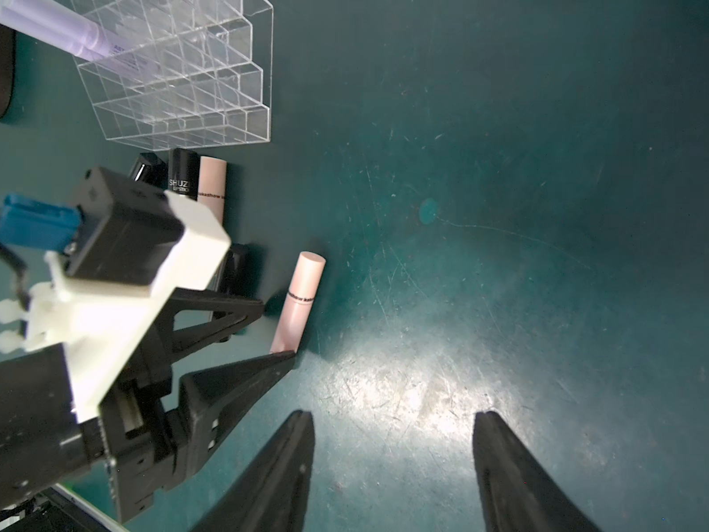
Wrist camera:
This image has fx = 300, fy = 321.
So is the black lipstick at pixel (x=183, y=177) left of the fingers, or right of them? left
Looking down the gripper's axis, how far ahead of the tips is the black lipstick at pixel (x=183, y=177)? 18.9 cm
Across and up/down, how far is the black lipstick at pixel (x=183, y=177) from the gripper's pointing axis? left: 17.4 cm / up: 3.3 cm
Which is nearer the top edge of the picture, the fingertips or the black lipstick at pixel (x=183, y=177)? the black lipstick at pixel (x=183, y=177)
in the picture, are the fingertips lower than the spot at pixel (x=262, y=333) yes
